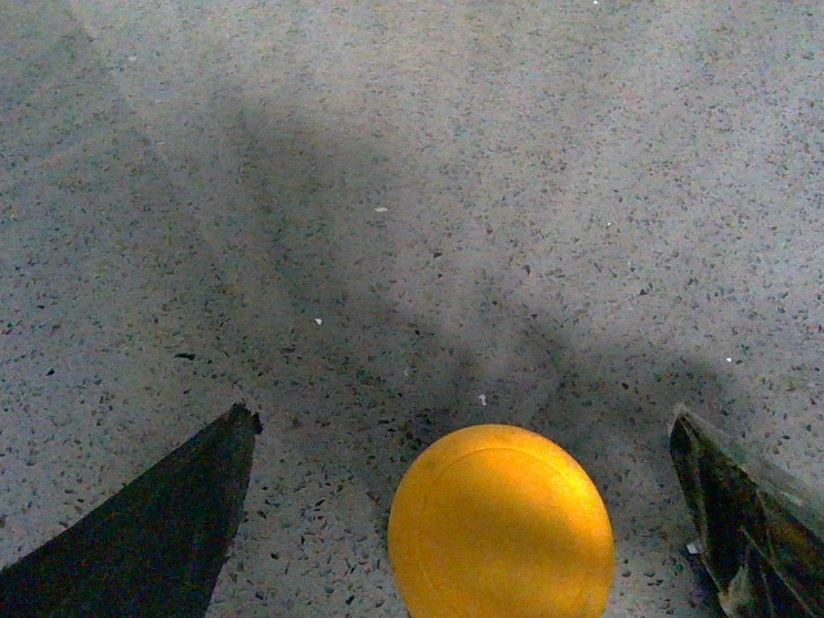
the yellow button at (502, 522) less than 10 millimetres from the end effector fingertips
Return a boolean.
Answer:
false
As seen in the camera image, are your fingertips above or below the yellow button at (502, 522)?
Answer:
above
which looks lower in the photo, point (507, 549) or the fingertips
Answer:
point (507, 549)
